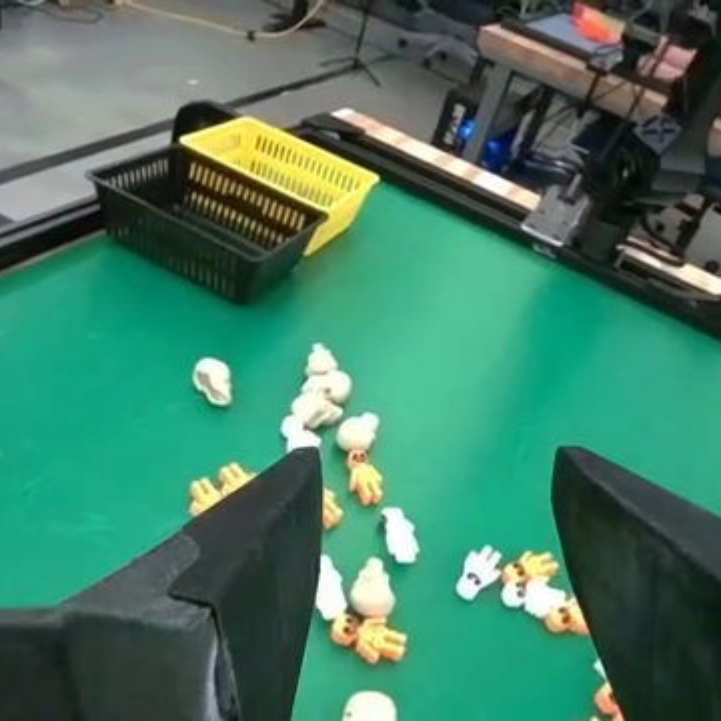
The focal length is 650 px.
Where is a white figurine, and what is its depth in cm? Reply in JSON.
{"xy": [401, 531], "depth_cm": 35.5}
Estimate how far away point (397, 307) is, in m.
0.548
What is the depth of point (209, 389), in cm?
40.0
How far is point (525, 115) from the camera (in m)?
2.608
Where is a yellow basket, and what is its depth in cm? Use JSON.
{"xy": [259, 149], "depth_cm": 62.8}
